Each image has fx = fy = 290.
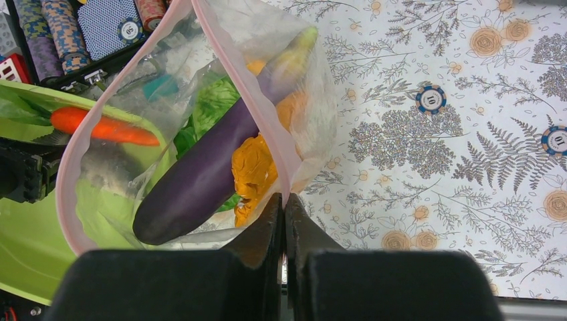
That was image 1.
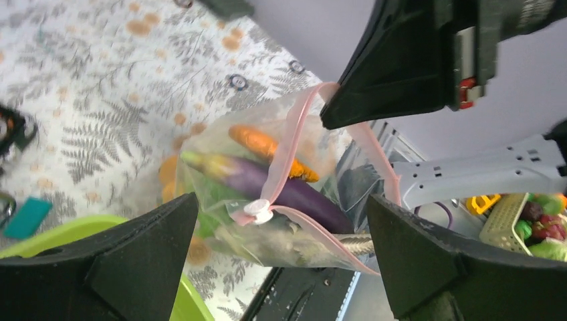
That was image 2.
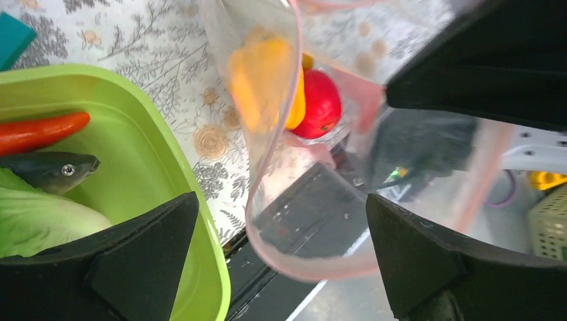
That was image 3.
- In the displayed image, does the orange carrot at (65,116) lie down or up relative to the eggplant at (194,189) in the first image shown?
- Up.
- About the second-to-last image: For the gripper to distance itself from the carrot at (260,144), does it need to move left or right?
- Right.
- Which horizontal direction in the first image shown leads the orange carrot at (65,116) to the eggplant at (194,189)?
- Right.
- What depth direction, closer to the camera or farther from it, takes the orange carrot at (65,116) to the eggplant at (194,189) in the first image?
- Closer.
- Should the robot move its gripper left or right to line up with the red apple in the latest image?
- Right.
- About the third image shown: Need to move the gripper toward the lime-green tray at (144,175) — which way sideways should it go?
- Left.
